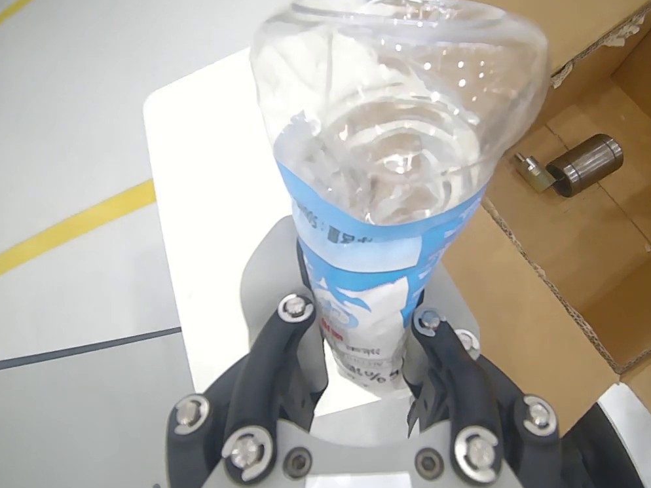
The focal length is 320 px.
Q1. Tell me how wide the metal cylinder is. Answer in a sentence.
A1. The true width of the metal cylinder is 4.9 centimetres.

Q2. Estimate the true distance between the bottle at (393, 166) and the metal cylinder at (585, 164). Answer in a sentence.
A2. The distance of the bottle from the metal cylinder is about 38.6 centimetres.

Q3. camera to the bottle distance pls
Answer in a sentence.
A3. The depth of the bottle is 7.5 centimetres.

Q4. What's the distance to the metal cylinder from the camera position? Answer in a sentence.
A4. From where the picture was taken, the metal cylinder is about 36.1 centimetres away.

